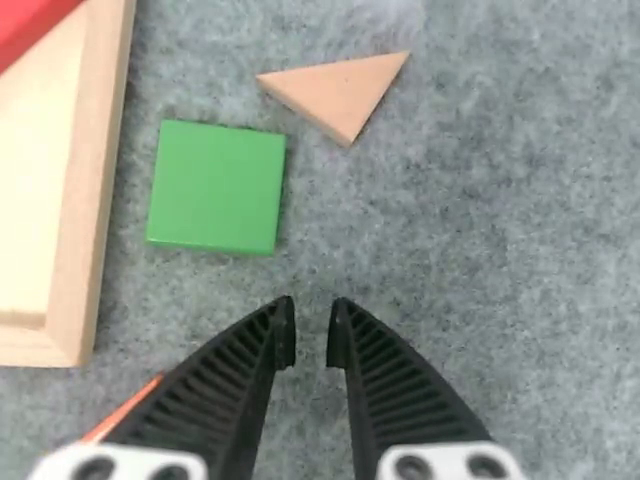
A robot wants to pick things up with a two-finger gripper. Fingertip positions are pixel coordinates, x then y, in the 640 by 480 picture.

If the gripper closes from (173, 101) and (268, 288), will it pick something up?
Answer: Yes

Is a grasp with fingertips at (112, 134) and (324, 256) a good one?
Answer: No

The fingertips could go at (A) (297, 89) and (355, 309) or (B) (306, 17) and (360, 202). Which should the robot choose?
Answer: B

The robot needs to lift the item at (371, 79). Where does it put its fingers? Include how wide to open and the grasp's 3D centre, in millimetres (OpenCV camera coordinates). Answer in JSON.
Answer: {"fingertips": [[325, 33], [359, 183]], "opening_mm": 47, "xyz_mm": [3, -40, 135]}

